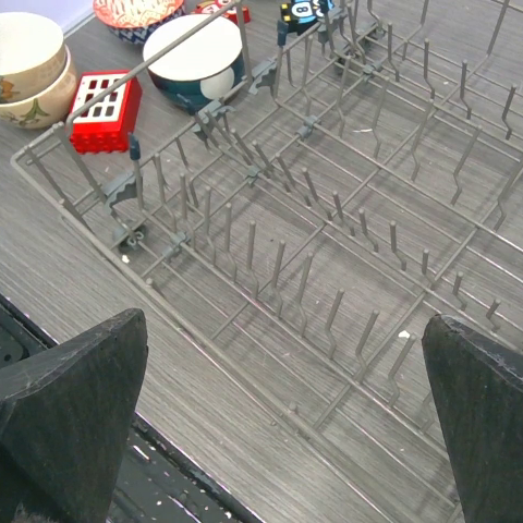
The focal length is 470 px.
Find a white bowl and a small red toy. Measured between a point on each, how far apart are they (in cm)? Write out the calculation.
White bowl: at (38, 111), depth: about 51.3 cm
Small red toy: at (101, 130), depth: about 51.2 cm
Difference across the image: about 7.4 cm
Depth difference = 51.3 - 51.2 = 0.1 cm
Straight-line distance = sqrt(difference across the image^2 + depth difference^2) = sqrt(7.4^2 + 0.1^2) = 7.4 cm
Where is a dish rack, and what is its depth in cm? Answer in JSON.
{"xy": [381, 195], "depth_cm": 48.5}
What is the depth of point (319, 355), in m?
0.407
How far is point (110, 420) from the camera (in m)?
0.119
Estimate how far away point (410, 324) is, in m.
0.423
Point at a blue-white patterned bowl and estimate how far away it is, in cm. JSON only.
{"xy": [195, 75], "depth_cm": 49.8}
